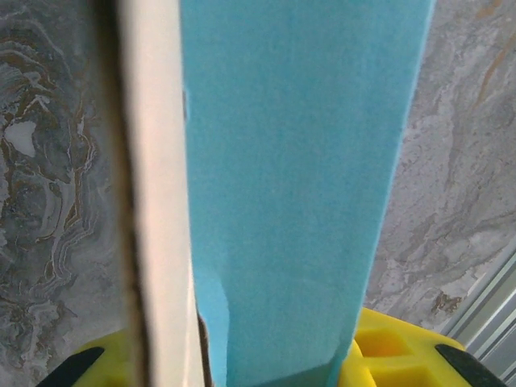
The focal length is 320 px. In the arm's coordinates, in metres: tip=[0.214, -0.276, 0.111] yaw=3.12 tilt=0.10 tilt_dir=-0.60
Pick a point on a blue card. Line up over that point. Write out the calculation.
Blue card: at (290, 178)
Where the gripper would land: (280, 189)
Offset right in the picture: about 0.006 m
Offset up in the picture: about 0.051 m
Picture right, in the arm's axes = (cos(yaw), sin(yaw)) = (cos(3.12), sin(3.12)) = (-1.000, 0.022)
Picture up, in the arm's axes = (-sin(yaw), cos(yaw)) = (-0.022, -1.000)
Move = offset right * picture right + offset up * picture up = 0.006 * (-1.000, 0.022) + 0.051 * (-0.022, -1.000) = (-0.007, -0.051) m
New position = tip + move = (0.214, -0.276) + (-0.007, -0.051) = (0.207, -0.327) m
Distance to move = sqrt((-0.007)^2 + (-0.051)^2) = 0.051 m
Lined up to begin with (within 0.02 m)? 0.051 >= 0.02, so no
